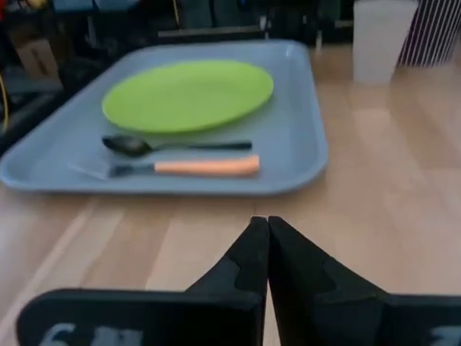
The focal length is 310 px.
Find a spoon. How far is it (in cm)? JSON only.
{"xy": [127, 145], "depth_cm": 35.2}
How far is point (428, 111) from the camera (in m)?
0.41
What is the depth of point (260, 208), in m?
0.29
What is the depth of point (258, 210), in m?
0.29
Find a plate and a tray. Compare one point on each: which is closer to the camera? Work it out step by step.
Plate: pixel (184, 96), depth: about 48.6 cm
Tray: pixel (283, 126), depth: about 40.6 cm
Comparison: 40.6 < 48.6
Closer to the camera: tray
